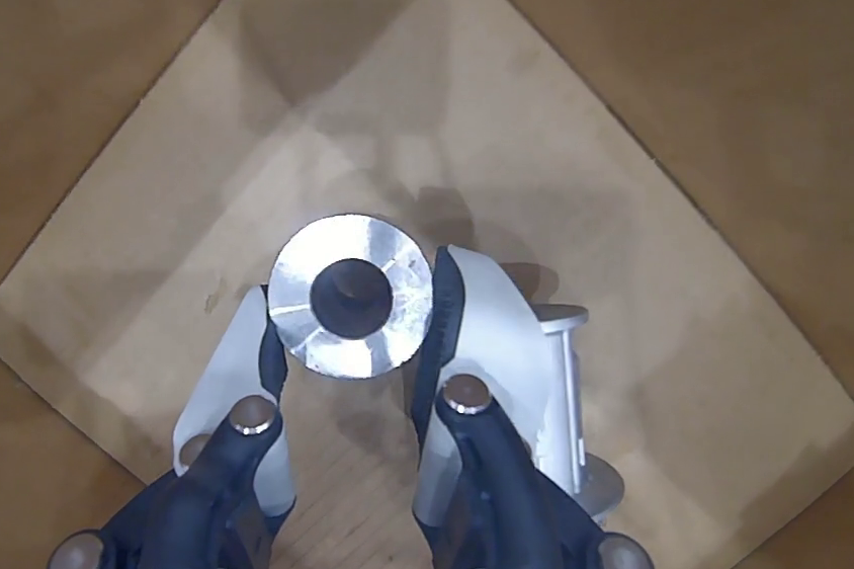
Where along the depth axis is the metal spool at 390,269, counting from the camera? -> 11.3 cm.
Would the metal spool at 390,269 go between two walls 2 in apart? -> Yes.
